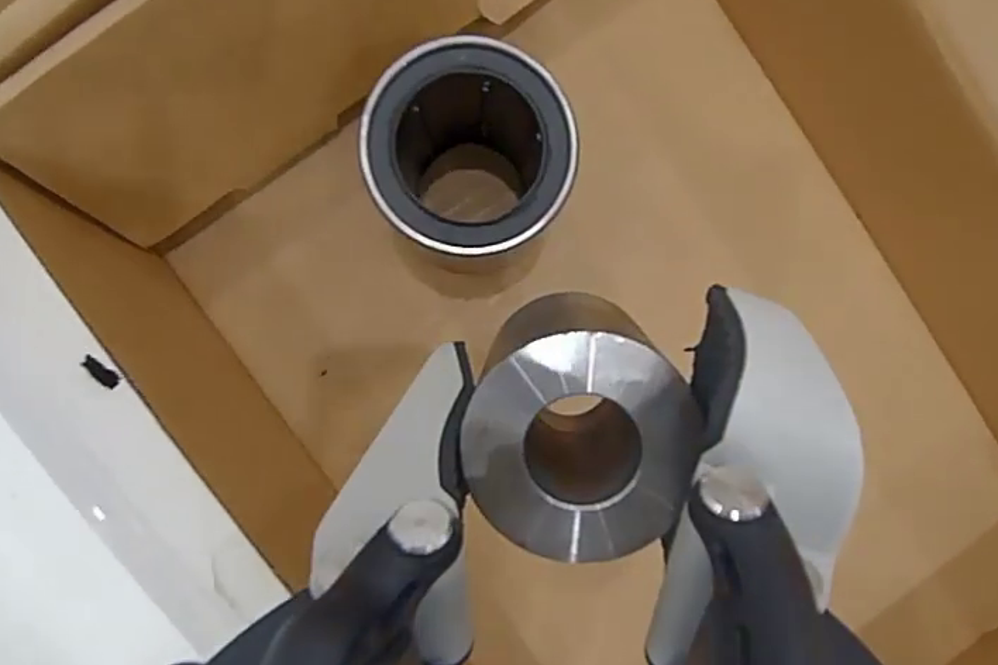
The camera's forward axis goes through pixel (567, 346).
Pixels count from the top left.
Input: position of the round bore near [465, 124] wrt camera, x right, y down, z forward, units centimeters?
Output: -2.6, -6.3, 19.1
